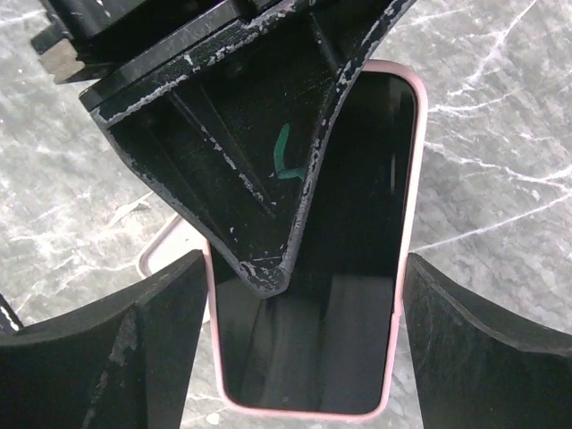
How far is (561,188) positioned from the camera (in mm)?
300

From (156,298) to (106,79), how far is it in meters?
0.06

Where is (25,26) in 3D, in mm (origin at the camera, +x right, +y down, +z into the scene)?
(-217, -157, 341)

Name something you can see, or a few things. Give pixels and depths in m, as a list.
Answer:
- pink phone case (409, 214): 0.137 m

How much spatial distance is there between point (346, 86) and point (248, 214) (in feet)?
0.16

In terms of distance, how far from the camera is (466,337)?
0.08 m

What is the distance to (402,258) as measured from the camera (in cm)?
14.3

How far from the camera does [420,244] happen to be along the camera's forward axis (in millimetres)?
305

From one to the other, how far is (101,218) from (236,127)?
253 millimetres

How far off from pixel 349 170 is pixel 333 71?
0.04m

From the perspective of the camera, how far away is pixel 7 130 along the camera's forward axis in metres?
0.34

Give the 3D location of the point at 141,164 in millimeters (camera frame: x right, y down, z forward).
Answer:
(-39, -14, 110)

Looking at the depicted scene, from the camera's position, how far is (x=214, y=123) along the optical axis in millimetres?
108

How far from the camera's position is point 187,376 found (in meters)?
0.13

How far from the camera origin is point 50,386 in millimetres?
65

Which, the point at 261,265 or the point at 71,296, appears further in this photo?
the point at 71,296

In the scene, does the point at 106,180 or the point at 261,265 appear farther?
the point at 106,180

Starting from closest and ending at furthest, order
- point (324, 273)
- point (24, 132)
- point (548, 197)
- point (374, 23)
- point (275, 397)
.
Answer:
1. point (374, 23)
2. point (324, 273)
3. point (275, 397)
4. point (548, 197)
5. point (24, 132)
